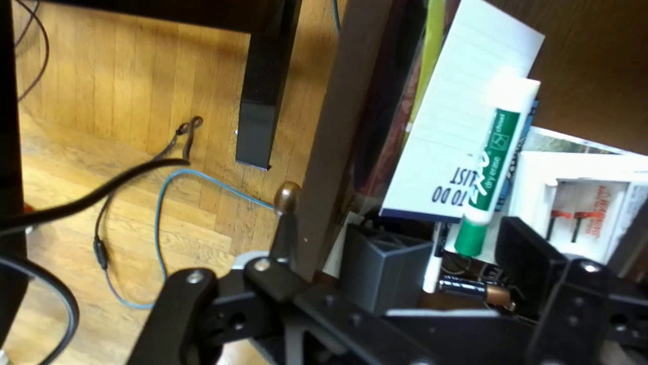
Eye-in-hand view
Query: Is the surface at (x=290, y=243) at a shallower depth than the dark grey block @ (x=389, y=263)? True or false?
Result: true
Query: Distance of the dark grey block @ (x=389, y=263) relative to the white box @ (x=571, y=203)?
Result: about 4.4 inches
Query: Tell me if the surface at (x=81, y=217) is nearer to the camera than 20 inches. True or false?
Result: false
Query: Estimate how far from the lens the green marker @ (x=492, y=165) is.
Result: about 8.9 inches
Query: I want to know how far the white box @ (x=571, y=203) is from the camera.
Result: about 8.5 inches
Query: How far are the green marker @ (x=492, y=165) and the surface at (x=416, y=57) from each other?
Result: about 3.3 inches
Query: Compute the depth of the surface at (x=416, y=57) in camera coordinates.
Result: about 7.4 inches
